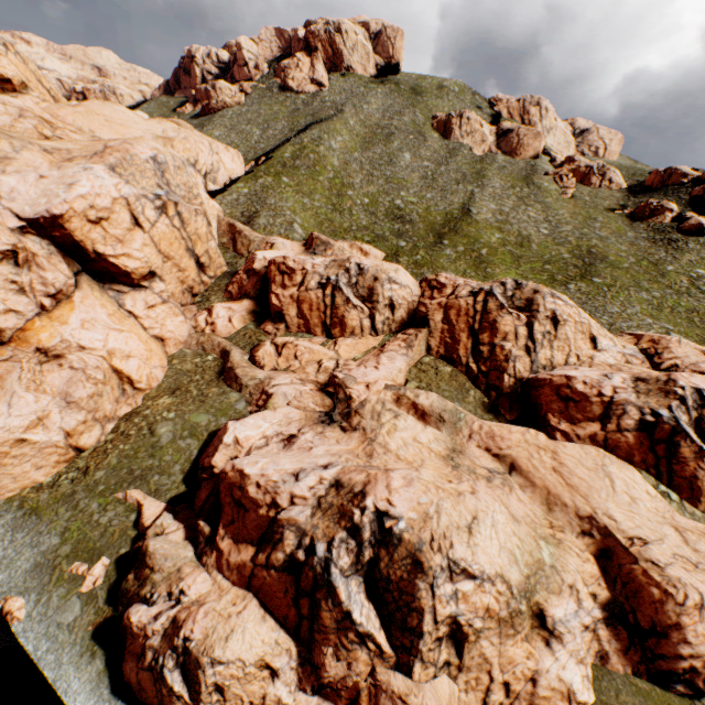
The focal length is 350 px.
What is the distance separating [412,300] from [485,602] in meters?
29.5

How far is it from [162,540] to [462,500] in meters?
17.6

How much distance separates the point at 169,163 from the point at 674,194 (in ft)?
264

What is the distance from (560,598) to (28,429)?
116 feet

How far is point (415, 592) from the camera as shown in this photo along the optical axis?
15914mm

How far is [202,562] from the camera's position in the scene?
20000 mm

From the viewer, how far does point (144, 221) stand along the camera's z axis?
1366 inches

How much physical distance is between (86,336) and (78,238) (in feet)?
28.5

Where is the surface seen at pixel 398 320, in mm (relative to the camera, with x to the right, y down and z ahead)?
(5119, -3639, 39469)

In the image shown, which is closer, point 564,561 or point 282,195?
point 564,561

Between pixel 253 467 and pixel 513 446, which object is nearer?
pixel 253 467

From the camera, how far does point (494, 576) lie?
1656cm

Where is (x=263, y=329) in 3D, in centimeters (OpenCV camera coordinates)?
(-987, -251, 3922)

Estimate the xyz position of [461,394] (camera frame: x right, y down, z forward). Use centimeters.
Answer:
(990, 387, 3216)

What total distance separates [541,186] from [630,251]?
22.5 meters

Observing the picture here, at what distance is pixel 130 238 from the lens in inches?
1328

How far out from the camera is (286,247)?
1939 inches

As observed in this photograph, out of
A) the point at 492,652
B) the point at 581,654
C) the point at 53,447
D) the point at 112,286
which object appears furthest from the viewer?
the point at 112,286

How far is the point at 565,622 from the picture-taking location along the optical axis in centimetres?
1795

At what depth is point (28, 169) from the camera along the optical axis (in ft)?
107

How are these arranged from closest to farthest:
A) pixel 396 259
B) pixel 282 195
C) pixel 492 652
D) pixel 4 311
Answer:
pixel 492 652, pixel 4 311, pixel 396 259, pixel 282 195

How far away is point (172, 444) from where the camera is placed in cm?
2761

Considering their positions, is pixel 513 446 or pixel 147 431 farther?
pixel 147 431
